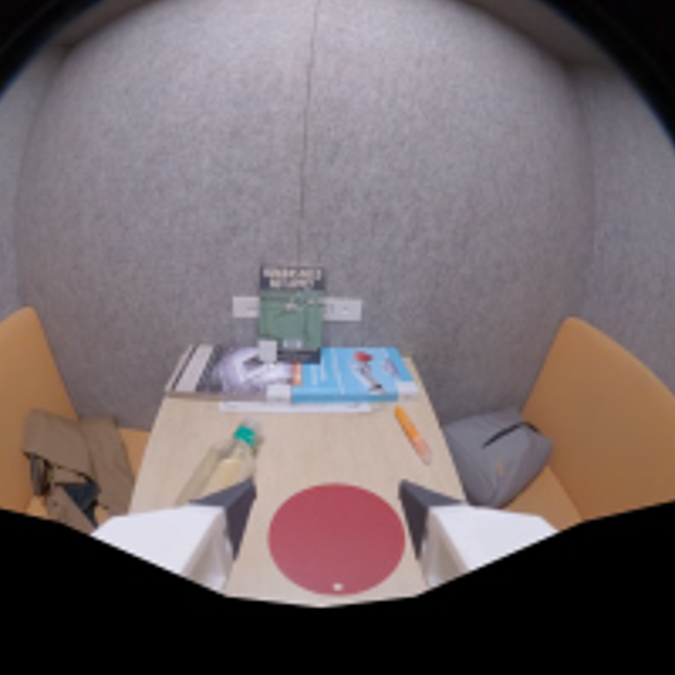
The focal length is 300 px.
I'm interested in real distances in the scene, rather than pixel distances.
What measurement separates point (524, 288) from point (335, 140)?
63.7 cm

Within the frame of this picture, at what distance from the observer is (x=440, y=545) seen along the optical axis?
2.84 inches

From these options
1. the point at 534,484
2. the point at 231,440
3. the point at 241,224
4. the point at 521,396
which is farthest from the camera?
the point at 521,396

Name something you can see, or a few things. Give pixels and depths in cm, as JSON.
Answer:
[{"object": "wall socket", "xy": [345, 312], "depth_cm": 68.2}, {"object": "table", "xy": [305, 453], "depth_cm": 44.7}, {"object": "red disc", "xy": [335, 538], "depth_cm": 31.2}, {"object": "grey felt wall", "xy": [197, 167], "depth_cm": 49.7}]

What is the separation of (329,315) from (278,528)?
1.548ft

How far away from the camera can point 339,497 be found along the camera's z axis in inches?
14.60

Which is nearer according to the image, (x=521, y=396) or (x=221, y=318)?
(x=221, y=318)

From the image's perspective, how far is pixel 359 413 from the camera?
0.550 meters

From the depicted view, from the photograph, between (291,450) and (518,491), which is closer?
(291,450)

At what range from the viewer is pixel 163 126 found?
1.415 ft

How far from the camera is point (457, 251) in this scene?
0.650m

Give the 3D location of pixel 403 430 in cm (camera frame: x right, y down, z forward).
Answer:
(12.2, 17.0, 51.4)

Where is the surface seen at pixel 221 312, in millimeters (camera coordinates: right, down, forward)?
(-270, -60, 649)

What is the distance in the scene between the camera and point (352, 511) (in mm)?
352

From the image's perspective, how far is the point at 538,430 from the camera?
0.815m

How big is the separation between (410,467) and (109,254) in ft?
2.626

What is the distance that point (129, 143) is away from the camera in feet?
1.401

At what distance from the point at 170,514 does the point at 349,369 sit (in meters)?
0.571
